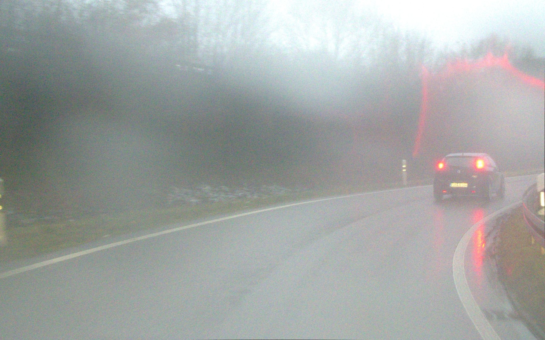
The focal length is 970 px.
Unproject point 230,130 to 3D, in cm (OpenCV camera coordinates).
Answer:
(-163, -145, 3903)

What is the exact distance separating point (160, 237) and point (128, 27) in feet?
49.3

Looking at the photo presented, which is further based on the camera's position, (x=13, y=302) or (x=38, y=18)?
(x=38, y=18)

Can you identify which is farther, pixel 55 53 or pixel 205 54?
pixel 205 54

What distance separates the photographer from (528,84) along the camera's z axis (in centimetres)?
1256

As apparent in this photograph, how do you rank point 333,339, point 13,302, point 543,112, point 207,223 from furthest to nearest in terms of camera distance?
point 207,223 → point 543,112 → point 13,302 → point 333,339

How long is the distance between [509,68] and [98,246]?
617 cm

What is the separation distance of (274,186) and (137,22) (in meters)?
11.5

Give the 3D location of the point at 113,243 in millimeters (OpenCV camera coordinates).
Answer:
(-2346, 1140, 14488)

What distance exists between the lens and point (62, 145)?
28.1 metres

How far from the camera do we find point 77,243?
13930mm

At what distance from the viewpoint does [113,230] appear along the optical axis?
16.3 m

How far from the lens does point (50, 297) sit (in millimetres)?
9271

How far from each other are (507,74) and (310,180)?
1196 inches

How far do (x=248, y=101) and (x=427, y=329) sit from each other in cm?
3109

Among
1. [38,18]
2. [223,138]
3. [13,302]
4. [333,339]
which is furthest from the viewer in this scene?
[223,138]

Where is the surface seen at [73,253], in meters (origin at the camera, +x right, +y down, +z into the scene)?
(-2.66, 1.16, 13.12)

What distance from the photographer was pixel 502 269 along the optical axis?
1245 centimetres

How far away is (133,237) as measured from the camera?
15334 millimetres

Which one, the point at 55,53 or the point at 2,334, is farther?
the point at 55,53

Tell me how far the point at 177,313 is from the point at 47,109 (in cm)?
1994

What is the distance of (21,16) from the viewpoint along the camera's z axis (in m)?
28.6

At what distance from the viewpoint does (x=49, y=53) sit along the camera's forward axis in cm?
2795
